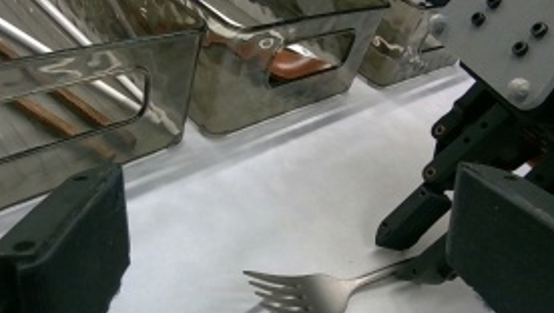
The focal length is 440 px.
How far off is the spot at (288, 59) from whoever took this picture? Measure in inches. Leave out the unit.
13.2
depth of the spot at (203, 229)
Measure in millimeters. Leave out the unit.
217
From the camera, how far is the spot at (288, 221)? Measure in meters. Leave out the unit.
0.238
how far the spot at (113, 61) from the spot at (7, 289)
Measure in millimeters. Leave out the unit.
138
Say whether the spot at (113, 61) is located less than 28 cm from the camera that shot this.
yep
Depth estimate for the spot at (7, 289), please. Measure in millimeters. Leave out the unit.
62
